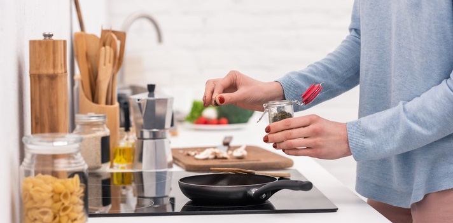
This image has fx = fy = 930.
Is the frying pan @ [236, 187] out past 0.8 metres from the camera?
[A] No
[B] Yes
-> [B]
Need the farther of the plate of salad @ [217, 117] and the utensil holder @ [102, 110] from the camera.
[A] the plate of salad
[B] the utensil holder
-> [A]
